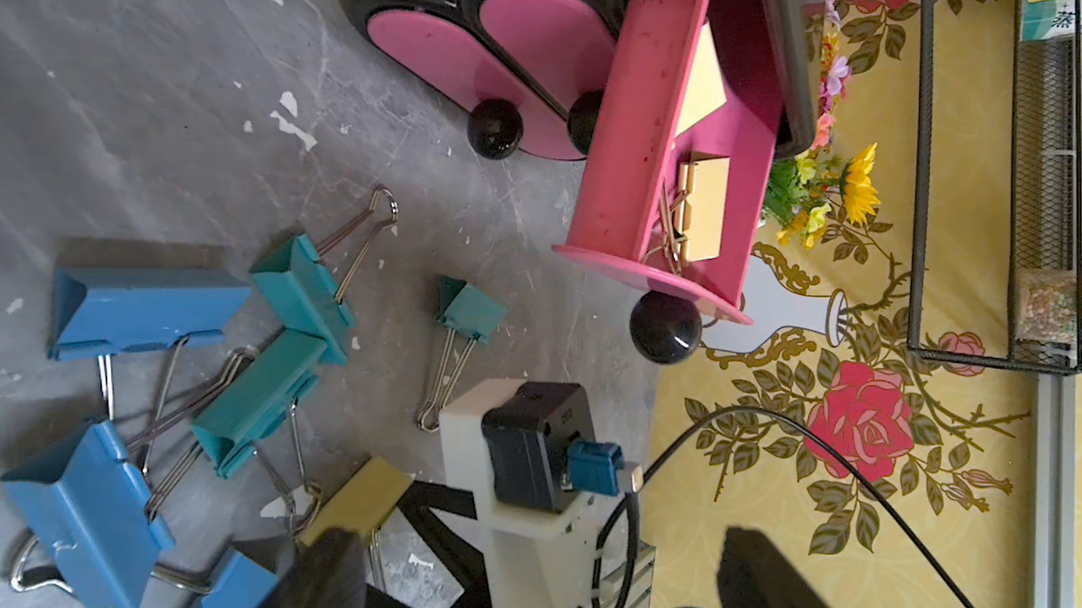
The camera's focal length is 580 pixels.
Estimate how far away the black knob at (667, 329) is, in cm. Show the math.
True size ≈ 2.9 cm
Opposite edges: (629, 320), (700, 338)
Size in the image = √((700 - 629)² + (338 - 320)²) = 73 px
Distance = focal length × true size / size in the image = 580 × 2.9 / 73 = 23.0 cm
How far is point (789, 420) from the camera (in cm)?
69.3
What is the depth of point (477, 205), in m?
0.36
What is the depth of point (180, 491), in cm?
20.8
